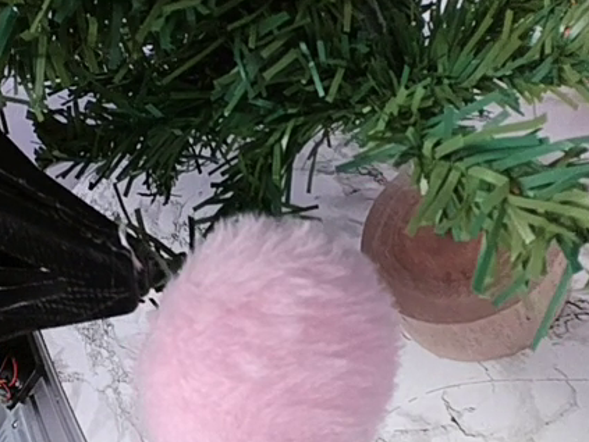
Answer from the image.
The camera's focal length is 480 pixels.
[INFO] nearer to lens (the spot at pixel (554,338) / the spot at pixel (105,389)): the spot at pixel (554,338)
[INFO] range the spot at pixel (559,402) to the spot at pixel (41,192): 9.0 inches
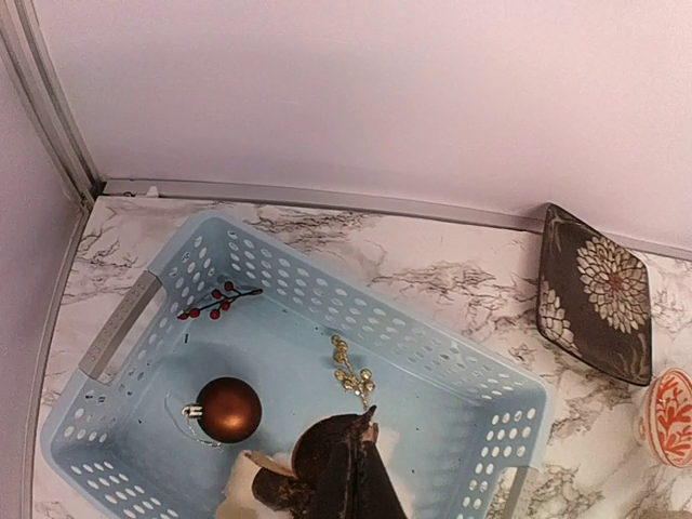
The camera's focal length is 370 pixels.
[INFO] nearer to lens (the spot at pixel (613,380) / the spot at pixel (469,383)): the spot at pixel (469,383)
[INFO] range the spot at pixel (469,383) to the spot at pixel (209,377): 8.3 inches
